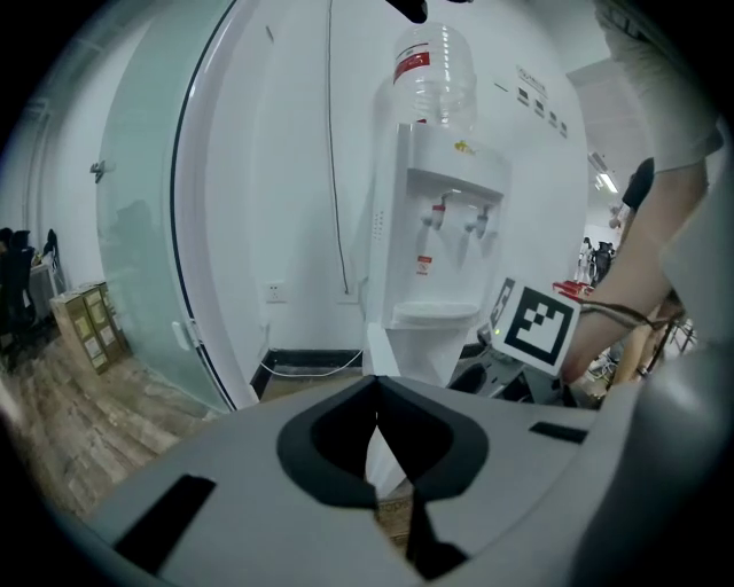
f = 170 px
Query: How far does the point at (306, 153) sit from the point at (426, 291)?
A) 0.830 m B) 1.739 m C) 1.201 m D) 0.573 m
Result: D
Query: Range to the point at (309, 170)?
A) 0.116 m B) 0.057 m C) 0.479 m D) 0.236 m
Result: C
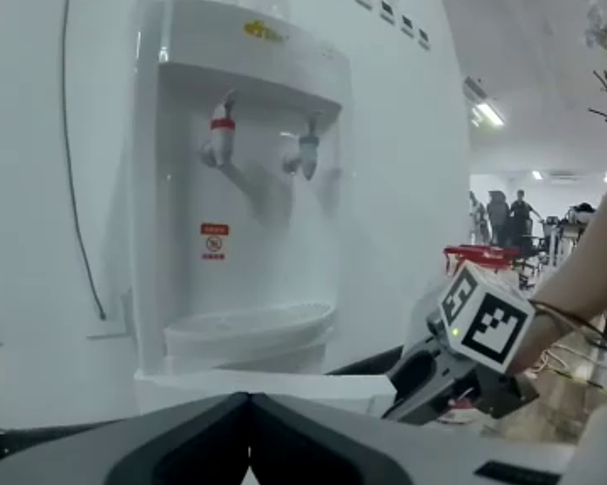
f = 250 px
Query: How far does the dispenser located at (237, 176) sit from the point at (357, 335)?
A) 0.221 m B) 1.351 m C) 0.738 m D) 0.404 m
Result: C
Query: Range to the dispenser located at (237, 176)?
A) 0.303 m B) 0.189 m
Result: A
